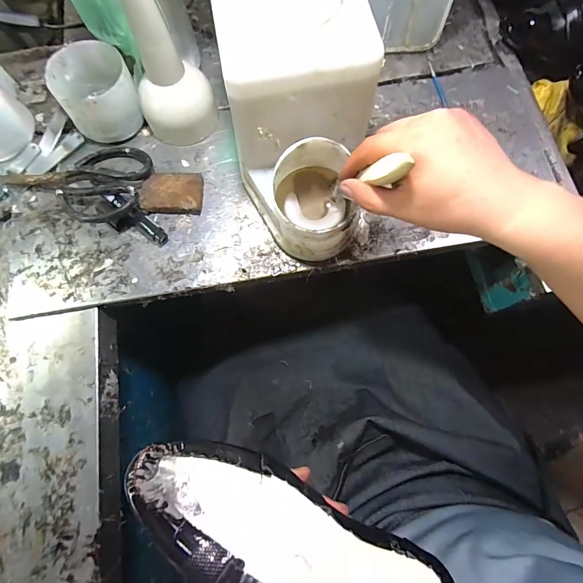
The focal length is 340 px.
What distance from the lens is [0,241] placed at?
0.41 metres

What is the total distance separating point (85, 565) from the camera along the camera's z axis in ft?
1.03

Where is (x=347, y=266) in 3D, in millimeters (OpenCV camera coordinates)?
(65, -29, 388)

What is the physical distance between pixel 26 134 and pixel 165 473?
1.472ft

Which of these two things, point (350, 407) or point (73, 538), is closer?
point (73, 538)

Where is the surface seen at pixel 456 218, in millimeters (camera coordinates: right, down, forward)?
(117, -52, 239)

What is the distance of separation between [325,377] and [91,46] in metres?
0.54

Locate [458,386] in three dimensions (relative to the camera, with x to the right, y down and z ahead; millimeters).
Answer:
(229, 130, 462)

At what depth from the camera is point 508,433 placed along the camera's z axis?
429 mm

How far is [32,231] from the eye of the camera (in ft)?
1.31

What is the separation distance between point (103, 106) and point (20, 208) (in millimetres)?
163

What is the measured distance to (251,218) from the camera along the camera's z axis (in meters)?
0.40

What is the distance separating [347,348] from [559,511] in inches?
12.89

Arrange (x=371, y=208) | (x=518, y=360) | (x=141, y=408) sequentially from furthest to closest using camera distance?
(x=518, y=360)
(x=141, y=408)
(x=371, y=208)

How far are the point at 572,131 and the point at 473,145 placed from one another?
1.474ft

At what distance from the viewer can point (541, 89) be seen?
47.6cm

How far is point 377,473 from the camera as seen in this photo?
1.439ft

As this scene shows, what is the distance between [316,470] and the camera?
16.15 inches

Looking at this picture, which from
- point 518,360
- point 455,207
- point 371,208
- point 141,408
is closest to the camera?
point 455,207

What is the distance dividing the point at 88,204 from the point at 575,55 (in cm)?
68.2

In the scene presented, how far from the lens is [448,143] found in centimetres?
22.6

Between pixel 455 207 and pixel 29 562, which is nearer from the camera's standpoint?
pixel 455 207

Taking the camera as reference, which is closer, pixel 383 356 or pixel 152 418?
pixel 383 356
